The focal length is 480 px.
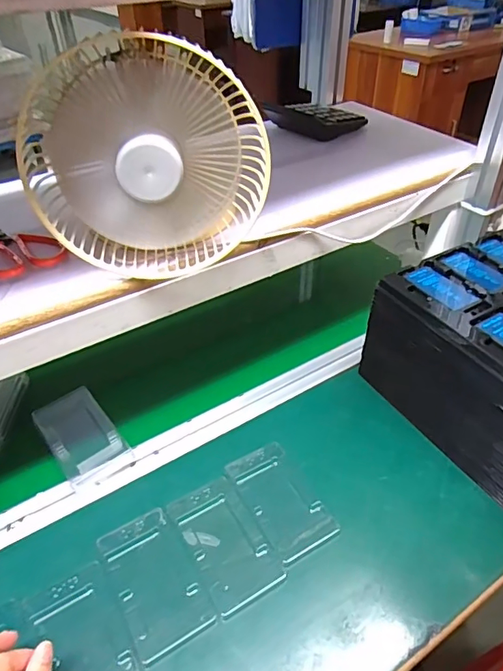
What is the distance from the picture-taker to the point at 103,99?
0.398m

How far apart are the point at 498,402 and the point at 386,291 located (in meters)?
0.174

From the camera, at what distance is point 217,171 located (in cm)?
45.2

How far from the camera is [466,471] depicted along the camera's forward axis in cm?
55.7

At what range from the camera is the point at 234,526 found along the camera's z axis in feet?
1.661

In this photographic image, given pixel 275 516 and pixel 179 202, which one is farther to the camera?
pixel 275 516

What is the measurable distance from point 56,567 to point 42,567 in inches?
0.58

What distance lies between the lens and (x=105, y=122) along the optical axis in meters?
0.407

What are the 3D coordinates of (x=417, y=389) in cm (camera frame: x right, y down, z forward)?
(20.4, 6.6, 59.5)

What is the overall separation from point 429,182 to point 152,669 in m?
0.609

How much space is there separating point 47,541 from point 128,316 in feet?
0.823

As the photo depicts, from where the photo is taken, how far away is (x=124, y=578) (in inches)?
18.43

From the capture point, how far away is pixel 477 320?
522mm

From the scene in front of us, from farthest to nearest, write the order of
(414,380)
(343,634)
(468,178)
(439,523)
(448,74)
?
(448,74) → (468,178) → (414,380) → (439,523) → (343,634)

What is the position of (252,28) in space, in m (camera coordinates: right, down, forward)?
(0.002, -0.509, 0.802)

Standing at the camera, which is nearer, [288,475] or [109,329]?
[109,329]

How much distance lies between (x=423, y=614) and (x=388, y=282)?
1.136 feet

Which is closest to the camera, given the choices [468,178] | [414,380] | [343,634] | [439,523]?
[343,634]

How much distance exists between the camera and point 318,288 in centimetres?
112.4

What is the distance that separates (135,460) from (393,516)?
30.1 centimetres

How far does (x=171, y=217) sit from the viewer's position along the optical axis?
464 millimetres

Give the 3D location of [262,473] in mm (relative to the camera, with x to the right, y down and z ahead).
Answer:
(12, 158, 551)

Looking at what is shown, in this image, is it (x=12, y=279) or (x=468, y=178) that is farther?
(x=468, y=178)
